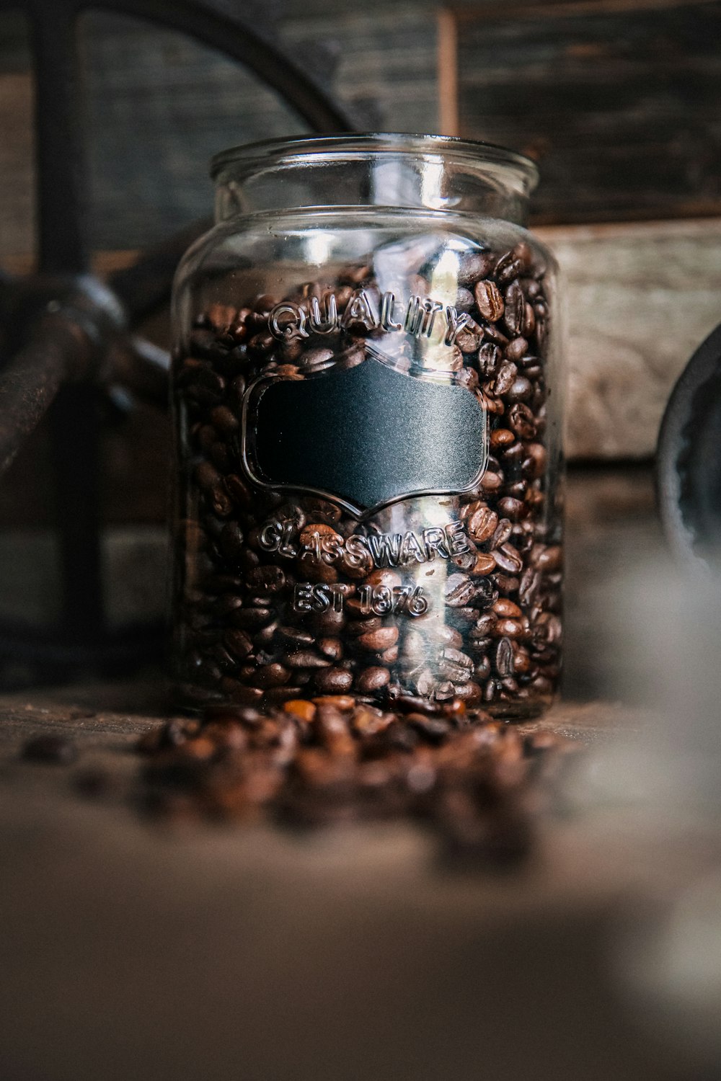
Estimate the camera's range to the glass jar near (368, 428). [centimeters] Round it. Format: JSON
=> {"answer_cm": 45}
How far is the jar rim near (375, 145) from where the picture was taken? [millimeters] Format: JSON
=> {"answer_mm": 467}
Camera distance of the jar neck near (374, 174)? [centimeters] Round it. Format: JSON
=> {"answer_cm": 47}
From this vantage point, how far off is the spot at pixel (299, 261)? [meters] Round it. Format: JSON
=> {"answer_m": 0.47}
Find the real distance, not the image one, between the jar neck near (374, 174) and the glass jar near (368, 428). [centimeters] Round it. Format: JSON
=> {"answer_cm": 8}
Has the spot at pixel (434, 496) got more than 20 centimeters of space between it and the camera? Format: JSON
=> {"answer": true}
